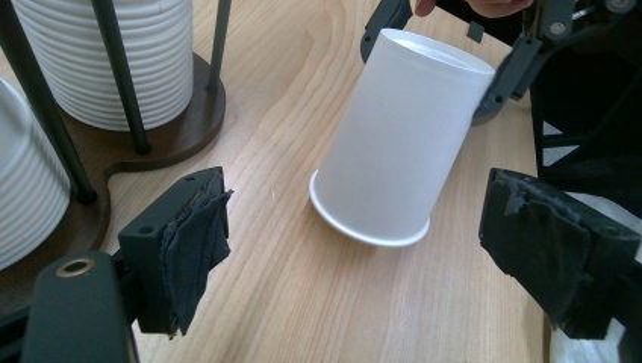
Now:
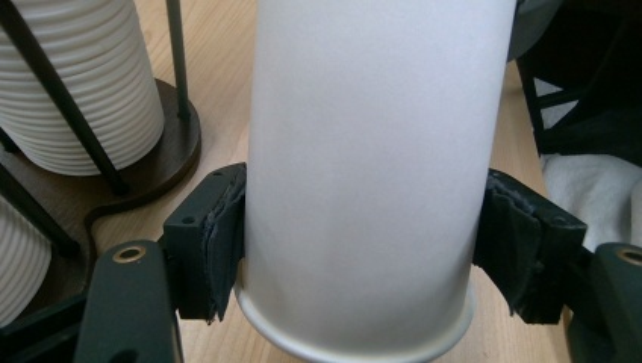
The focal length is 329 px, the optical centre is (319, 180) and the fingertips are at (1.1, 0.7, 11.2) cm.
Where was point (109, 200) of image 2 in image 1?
[131, 157]
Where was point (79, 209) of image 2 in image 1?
[100, 161]
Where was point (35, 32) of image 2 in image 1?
out of view
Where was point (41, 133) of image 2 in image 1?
[82, 81]
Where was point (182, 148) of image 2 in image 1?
[206, 120]
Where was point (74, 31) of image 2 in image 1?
out of view
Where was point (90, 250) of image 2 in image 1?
[106, 201]
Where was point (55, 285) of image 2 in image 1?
[69, 228]
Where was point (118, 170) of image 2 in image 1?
[146, 130]
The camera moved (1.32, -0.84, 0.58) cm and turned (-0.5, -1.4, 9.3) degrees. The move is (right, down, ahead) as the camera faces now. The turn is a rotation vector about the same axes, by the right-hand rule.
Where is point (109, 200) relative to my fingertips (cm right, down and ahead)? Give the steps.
In image 1: (131, 157)
Lens distortion: small
Without the rotation = (131, 157) rotated by (0.5, 1.4, -9.3) degrees = (140, 184)
Parallax in x = 140 − 109 = 31 px
Pixels from centre = 140 − 319 = -179 px
Depth = (focal length × move right − pixels from centre × move ahead) / parallax = (329 × 1.32 − (-179) × 0.58) / 31 = (434.28 − (-103.82)) / 31 = 538.1 / 31 = 17.4 cm
Right of the camera = (x − centre x) × depth / focal length = (109 − 319) × 17.4 / 329 = -11.1 cm
Down from the camera = (y − centre y) × depth / focal length = (200 − 180) × 17.4 / 329 = 1.1 cm
Offset = (right, down, depth) − fingertips = (-11.1, 1.1, 17.4) − (1.1, 0.7, 11.2) = (-12.2, 0.4, 6.2) cm
Is that point where the fingertips would close? no
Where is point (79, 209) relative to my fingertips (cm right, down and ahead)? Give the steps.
In image 1: (100, 161)
Lens distortion: small
Without the rotation = (100, 161) rotated by (0.5, 1.4, -9.3) degrees = (111, 193)
Parallax in x = 111 − 79 = 32 px
Pixels from centre = 111 − 319 = -208 px
Depth = (focal length × move right − pixels from centre × move ahead) / parallax = (329 × 1.32 − (-208) × 0.58) / 32 = (434.28 − (-120.64)) / 32 = 554.92 / 32 = 17.3 cm
Right of the camera ≈ -12.8 cm
Down from the camera ≈ 1.5 cm
Offset = (right, down, depth) − fingertips = (-12.8, 1.5, 17.3) − (1.1, 0.7, 11.2) = (-13.9, 0.8, 6.1) cm
Is that point where the fingertips would close? no
